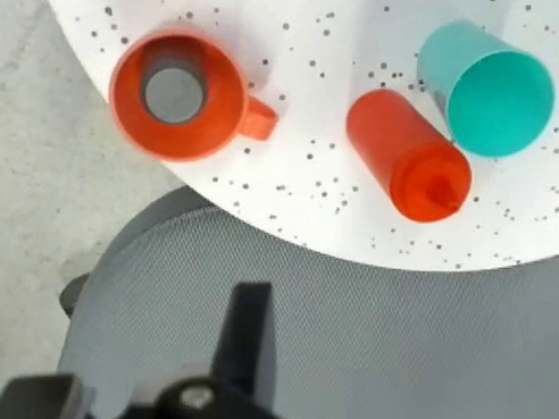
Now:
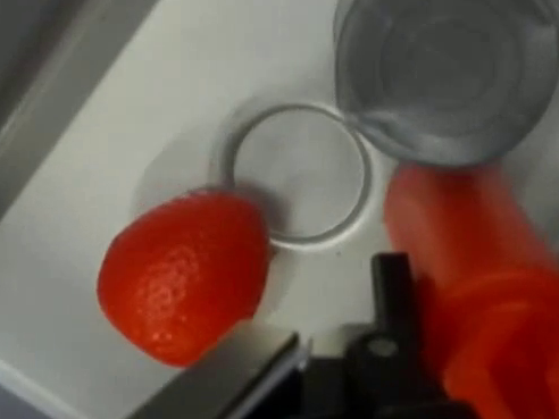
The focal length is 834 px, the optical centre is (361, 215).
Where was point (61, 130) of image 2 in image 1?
out of view
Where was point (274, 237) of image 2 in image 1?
out of view
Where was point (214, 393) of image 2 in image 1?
on the gripper
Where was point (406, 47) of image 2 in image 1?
out of view
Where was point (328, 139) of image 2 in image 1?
out of view
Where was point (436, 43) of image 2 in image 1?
out of view
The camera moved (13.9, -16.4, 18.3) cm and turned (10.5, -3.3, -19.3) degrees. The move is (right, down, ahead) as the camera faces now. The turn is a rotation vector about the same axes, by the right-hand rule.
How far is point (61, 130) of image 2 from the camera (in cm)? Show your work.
Same point in image 1: out of view, so can't triangulate
Depth ≈ 22.4 cm
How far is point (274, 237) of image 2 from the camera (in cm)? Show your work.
Same point in image 1: out of view, so can't triangulate
Depth ≈ 23.2 cm
